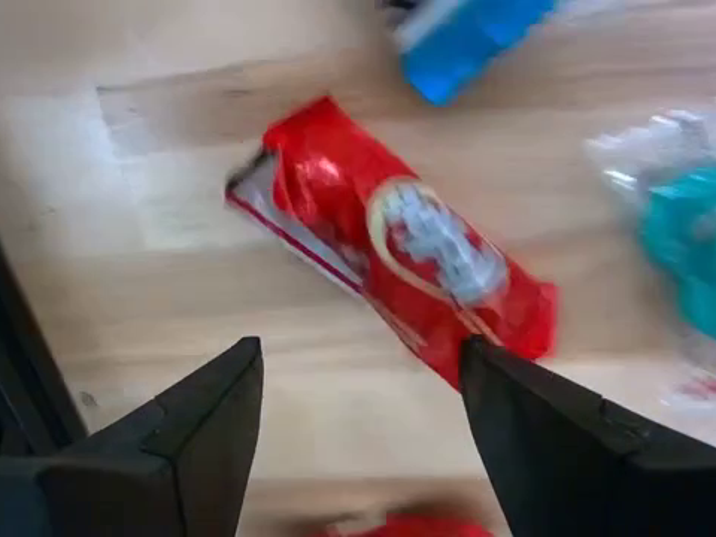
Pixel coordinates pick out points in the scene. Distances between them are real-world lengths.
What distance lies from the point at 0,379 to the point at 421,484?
0.458 ft

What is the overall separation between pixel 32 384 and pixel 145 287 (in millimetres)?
54

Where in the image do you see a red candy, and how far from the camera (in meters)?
(397, 245), 0.106 meters

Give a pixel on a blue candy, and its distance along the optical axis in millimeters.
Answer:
(479, 30), 93 millimeters

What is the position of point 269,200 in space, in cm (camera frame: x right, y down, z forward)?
(-2.2, -1.7, 11.8)

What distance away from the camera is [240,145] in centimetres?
11.7

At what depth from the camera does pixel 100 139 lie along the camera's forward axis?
11.8 cm

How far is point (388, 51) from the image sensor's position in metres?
0.106

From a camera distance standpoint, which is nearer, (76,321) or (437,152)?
(437,152)

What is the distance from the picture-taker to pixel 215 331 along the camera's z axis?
0.473 feet

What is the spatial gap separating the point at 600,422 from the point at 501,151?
6.7 centimetres

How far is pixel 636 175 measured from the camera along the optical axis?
0.117 metres

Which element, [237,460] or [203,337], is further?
[203,337]

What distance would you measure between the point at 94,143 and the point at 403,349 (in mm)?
101

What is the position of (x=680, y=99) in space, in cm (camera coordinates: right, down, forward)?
(6.9, -3.6, 10.9)

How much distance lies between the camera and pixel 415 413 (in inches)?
6.11

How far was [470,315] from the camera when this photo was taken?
11.2 cm

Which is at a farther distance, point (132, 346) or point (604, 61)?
point (132, 346)

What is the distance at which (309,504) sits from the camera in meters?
0.179
